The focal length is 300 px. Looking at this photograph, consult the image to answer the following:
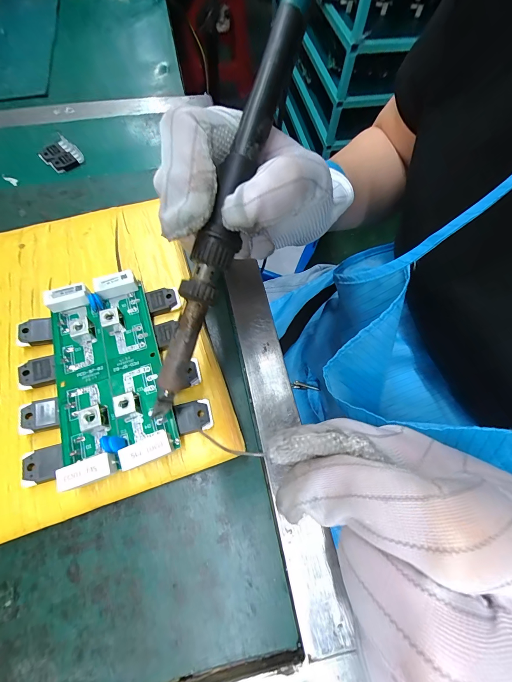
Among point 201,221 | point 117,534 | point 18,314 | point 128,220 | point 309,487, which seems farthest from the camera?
point 128,220

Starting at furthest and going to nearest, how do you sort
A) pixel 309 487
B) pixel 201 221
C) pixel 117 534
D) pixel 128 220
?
pixel 128 220, pixel 117 534, pixel 201 221, pixel 309 487

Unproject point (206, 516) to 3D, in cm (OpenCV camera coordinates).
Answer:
(-2.5, 8.9, 15.1)

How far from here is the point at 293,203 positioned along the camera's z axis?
13.5 centimetres

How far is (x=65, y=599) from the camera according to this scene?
136 mm

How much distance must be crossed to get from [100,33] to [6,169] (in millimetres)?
263

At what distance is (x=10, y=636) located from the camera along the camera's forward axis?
0.130 metres

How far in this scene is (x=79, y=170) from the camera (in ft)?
0.844

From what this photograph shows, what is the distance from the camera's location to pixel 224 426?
157 millimetres

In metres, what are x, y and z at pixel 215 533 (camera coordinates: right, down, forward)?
(-0.020, 0.096, 0.148)

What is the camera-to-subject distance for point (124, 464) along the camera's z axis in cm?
13.1

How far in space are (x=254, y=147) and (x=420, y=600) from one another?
164 mm

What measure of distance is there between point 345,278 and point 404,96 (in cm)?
17.0

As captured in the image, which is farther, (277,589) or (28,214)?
(28,214)

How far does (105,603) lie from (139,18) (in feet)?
1.870

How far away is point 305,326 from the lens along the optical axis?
1.323 ft

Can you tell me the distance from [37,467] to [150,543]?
0.065m

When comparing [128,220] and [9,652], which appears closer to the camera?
[9,652]

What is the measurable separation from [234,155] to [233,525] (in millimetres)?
176

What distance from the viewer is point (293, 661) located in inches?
4.94

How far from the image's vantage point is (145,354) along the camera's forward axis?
16.3cm

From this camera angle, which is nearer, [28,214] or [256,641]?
[256,641]

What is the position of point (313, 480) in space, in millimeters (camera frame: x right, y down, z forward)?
(18, 43, 93)
